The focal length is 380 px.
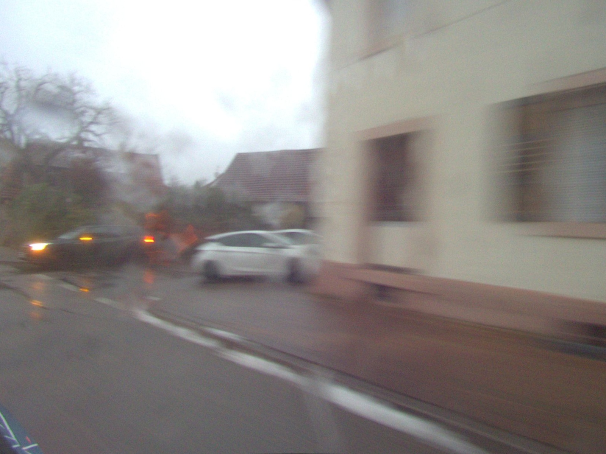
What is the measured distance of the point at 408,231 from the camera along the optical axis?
21.0 feet

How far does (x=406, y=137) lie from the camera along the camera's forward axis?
636cm

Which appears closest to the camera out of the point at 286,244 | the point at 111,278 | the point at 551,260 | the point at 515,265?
the point at 551,260

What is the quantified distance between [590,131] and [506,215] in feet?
4.24

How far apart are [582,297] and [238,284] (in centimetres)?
809

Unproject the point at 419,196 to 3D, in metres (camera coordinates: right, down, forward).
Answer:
(1.88, -0.47, 6.12)

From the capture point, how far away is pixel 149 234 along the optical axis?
18.8 meters

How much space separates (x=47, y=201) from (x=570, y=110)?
940 inches

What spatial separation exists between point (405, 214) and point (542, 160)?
2250 mm

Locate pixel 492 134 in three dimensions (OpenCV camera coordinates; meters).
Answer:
(2.57, -1.22, 5.15)

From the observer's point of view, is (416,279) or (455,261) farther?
(416,279)

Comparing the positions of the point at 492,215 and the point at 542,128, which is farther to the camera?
the point at 492,215

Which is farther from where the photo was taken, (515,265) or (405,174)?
(405,174)

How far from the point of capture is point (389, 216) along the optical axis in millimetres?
6711

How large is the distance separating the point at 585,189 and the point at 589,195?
0.08 metres

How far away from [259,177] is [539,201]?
3453cm

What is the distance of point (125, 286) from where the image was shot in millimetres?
10174

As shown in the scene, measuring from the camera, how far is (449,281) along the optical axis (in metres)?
5.56

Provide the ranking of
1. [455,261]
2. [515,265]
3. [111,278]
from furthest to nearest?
[111,278], [455,261], [515,265]

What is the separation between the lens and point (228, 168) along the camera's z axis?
41279 mm

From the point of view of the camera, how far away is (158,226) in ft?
63.3

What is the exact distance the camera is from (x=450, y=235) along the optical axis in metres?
5.58

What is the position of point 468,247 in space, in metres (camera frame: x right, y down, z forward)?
(2.35, 0.28, 5.41)
